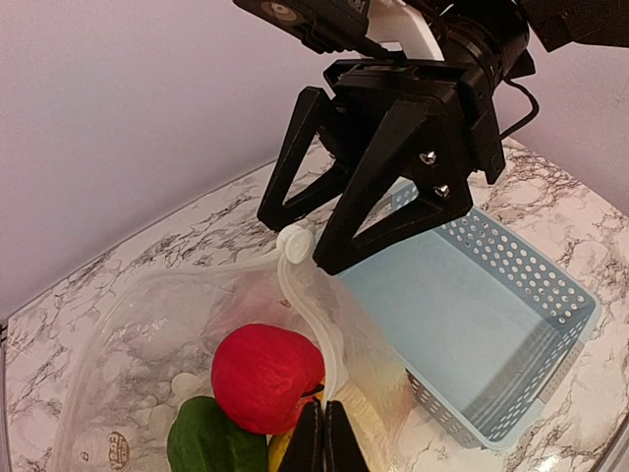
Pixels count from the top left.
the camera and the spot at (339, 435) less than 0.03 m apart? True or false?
false
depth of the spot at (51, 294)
approximately 0.488 m
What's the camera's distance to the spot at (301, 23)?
approximately 0.114 m
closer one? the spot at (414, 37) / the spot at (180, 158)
the spot at (414, 37)
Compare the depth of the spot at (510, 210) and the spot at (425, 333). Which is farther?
the spot at (510, 210)
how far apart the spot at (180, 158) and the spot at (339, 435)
approximately 0.580 m
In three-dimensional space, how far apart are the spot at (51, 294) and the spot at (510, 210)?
approximately 0.841 m
